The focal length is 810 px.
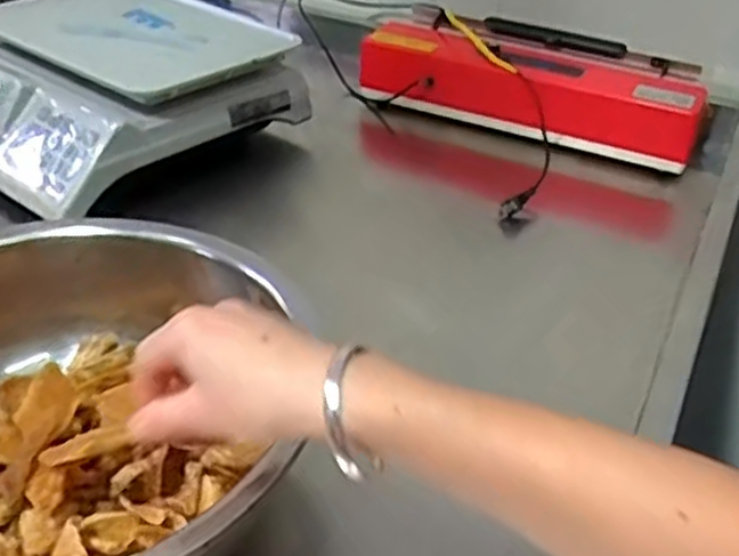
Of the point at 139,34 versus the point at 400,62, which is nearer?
the point at 139,34

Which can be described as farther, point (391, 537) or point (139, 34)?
point (139, 34)

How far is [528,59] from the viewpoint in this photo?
1017mm

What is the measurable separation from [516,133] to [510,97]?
45 mm

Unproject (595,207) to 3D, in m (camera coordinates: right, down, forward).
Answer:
(0.288, -0.090, 1.014)

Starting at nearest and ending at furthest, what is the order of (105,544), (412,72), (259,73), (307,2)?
(105,544) < (259,73) < (412,72) < (307,2)

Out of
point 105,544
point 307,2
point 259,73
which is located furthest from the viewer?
point 307,2

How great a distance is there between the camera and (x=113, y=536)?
490 mm

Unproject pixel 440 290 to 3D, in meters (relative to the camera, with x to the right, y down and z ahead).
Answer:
(0.101, 0.018, 1.143)

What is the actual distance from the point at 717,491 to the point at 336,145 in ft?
2.805

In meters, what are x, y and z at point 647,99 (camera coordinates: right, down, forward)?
(0.321, -0.206, 0.920)

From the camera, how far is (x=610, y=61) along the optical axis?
0.996 metres

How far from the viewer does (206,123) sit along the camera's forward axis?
90.7 centimetres

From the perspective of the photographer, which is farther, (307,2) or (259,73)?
(307,2)

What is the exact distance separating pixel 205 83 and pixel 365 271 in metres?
0.349

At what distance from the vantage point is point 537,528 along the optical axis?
354 millimetres

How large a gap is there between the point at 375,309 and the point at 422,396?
30.52 inches

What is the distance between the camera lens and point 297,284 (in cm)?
108.0

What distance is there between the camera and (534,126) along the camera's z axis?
3.210ft

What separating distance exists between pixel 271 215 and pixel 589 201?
40.9 centimetres

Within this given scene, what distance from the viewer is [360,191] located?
1.130m

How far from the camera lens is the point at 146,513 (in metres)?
0.508

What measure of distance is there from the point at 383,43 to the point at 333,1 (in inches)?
6.22
